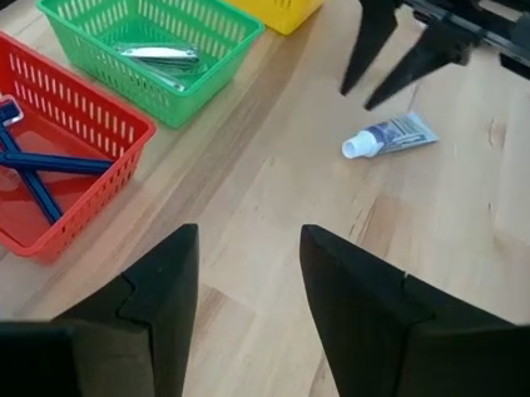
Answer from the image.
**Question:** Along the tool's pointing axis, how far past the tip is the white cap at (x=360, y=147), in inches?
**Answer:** 8.7 in.

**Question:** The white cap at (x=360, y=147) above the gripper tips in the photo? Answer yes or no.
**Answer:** Yes.

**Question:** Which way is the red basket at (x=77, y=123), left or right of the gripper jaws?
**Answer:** Left.

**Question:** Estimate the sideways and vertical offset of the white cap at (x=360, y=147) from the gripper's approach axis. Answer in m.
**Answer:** 0.107 m to the right, 0.035 m down.

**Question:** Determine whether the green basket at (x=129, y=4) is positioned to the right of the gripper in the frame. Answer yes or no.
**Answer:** No.

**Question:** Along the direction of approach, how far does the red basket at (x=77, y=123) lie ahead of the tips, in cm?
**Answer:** 19.7 cm.

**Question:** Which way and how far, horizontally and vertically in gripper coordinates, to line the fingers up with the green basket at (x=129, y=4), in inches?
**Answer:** 3.7 in to the left, 3.0 in up.

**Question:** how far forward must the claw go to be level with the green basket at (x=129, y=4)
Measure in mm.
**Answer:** 328 mm.

